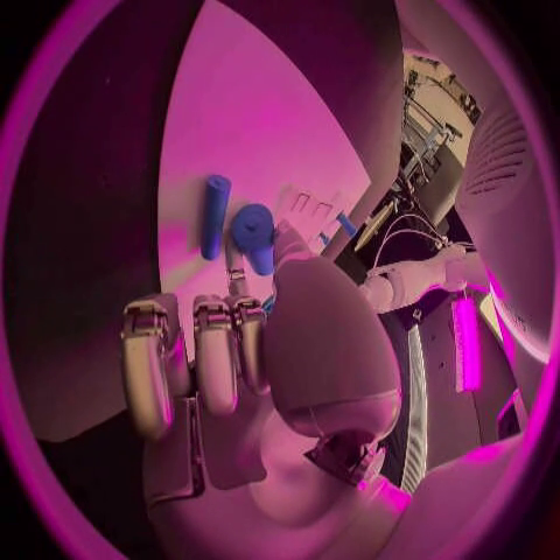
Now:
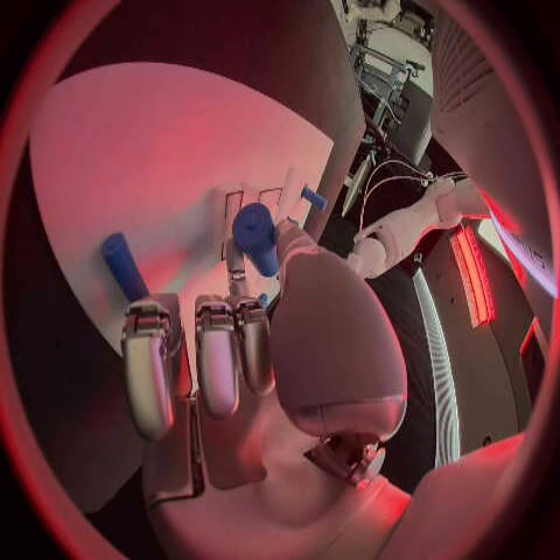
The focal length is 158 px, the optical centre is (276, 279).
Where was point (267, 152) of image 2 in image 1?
[329, 173]
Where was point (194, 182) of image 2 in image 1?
[282, 171]
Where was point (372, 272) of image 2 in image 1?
[379, 307]
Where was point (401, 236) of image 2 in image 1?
[410, 284]
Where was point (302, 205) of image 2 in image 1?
[335, 226]
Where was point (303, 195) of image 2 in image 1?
[339, 218]
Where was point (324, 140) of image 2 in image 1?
[365, 178]
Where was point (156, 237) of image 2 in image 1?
[242, 198]
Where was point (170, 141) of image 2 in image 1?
[283, 132]
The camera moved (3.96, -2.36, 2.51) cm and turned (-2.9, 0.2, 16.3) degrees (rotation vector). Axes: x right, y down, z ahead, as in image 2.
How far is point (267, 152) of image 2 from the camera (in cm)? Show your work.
In image 1: (329, 173)
Lens distortion: too large to triangulate
Estimated depth ≈ 13.7 cm
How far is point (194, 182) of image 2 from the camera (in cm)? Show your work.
In image 1: (282, 171)
Lens distortion: too large to triangulate
Estimated depth ≈ 9.2 cm
